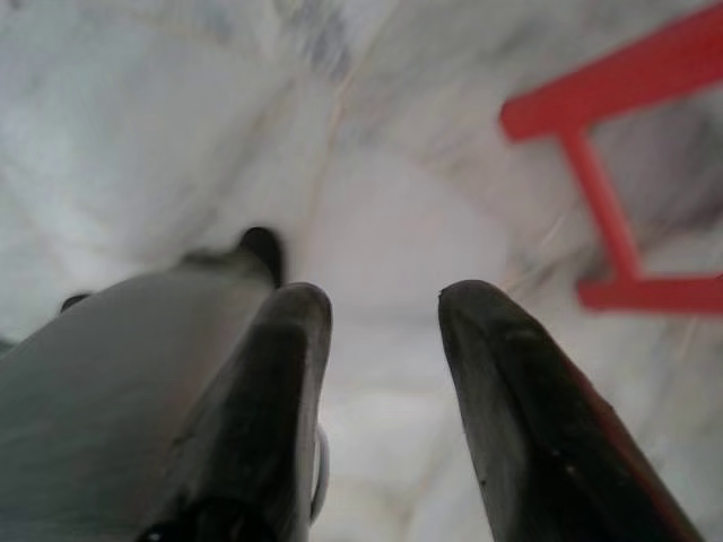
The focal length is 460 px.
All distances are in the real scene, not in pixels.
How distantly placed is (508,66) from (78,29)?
57.7 cm

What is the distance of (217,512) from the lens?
0.074 metres

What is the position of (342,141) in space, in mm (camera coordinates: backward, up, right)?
(-626, 172, -23)

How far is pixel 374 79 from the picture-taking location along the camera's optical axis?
62.3 centimetres

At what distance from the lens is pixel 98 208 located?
1.985ft

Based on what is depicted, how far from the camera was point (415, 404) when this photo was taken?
26.44 inches

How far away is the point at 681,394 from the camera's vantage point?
77.4cm

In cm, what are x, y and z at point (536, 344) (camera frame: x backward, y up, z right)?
(-6.8, -1.2, 2.7)

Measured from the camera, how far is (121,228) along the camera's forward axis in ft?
2.000

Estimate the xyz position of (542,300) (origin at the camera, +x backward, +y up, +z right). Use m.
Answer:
(-0.680, -0.052, 0.275)

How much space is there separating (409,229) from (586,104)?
0.266m

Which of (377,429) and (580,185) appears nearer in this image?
(580,185)

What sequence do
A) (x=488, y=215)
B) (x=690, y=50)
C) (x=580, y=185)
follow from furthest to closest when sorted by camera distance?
(x=488, y=215), (x=580, y=185), (x=690, y=50)

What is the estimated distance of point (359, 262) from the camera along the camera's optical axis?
64.4 cm

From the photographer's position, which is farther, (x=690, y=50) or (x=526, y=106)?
(x=526, y=106)

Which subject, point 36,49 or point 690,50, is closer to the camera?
point 690,50

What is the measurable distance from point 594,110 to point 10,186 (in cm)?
72.0

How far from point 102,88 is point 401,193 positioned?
0.419 metres

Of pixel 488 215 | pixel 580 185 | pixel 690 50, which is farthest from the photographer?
pixel 488 215

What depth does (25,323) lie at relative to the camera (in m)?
0.610

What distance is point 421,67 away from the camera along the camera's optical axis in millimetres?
628

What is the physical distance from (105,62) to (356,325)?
48.3 cm

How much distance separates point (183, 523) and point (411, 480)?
679 mm
